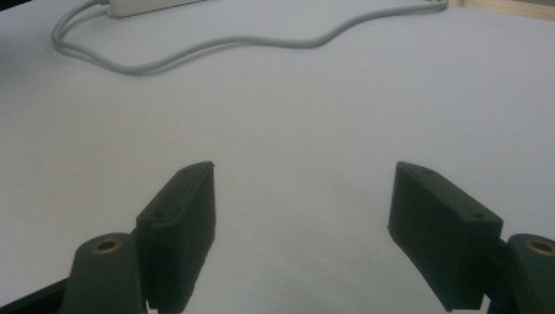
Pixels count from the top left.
Which is at less depth: the surface at (380, 174) or the surface at (218, 125)? -> the surface at (380, 174)
Tell me how far into the scene the surface at (36, 174) sits, measured from the camera. Round it. -> approximately 23 cm
How far is the surface at (320, 200) from where the picture was taken? Round it. -> approximately 20 cm
Please tell me whether the surface at (174, 167) or the surface at (390, 250) is farther from the camera. -> the surface at (174, 167)
How far back from the lens is the surface at (281, 35)? Round it. -> approximately 34 cm
